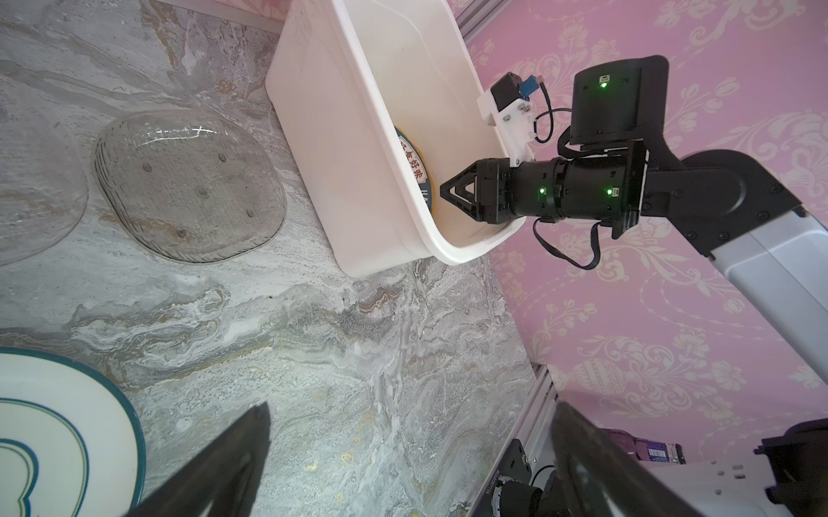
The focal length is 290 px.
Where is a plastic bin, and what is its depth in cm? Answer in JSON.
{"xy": [363, 72], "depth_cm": 23.5}
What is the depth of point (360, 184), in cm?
28.6
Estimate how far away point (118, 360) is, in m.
0.23
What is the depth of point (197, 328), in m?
0.26
